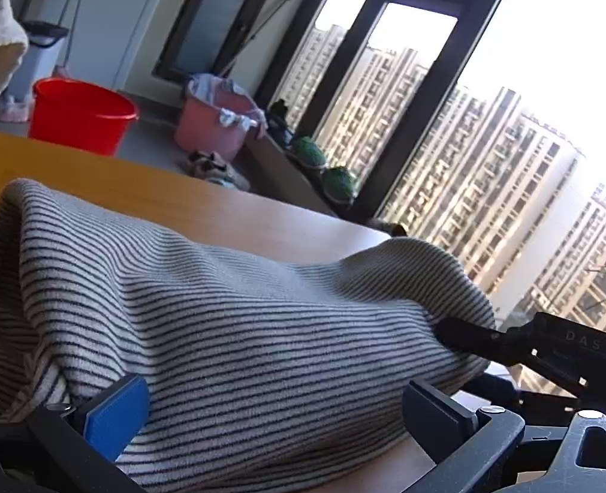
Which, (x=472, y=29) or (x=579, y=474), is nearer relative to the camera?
(x=579, y=474)

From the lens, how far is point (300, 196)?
6.143ft

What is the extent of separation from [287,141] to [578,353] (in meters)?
2.097

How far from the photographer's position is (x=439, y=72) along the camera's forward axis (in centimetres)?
146.4

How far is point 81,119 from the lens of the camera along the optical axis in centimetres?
108.3

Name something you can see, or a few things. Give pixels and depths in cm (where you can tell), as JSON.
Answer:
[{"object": "striped knit garment", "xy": [212, 324]}, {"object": "red bucket", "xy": [80, 114], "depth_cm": 107.1}]

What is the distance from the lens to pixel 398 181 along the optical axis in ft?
5.207

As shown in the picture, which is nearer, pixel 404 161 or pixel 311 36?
pixel 404 161

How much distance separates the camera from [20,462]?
0.242 ft

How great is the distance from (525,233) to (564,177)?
0.211 meters

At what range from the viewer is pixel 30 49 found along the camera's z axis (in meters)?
1.519

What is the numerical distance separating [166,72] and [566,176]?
7.119 ft

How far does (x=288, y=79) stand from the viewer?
255.7 centimetres

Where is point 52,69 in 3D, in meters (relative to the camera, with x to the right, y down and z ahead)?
(-1.144, -0.848, 1.740)

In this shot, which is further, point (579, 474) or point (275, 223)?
point (275, 223)

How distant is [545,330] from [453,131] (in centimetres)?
140.0

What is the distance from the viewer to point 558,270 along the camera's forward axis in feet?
3.756

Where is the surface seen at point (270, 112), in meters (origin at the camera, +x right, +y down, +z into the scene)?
(-0.179, -0.773, 2.510)
